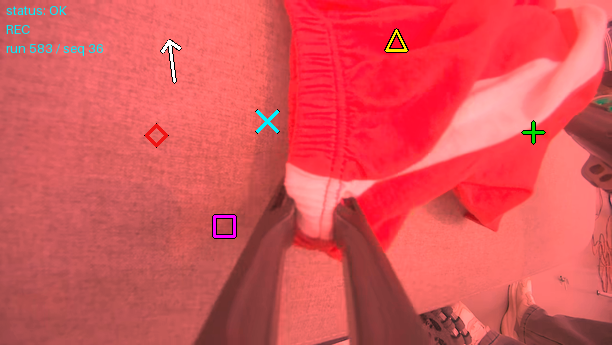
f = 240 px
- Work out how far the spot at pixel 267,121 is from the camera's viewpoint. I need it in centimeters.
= 11.0
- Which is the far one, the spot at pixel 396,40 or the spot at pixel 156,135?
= spot at pixel 396,40
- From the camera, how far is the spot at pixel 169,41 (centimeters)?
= 9.2
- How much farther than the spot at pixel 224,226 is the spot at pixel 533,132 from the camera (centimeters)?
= 2.9
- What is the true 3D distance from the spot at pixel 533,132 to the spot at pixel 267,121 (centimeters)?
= 15.6
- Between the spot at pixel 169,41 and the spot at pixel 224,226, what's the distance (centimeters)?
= 8.0
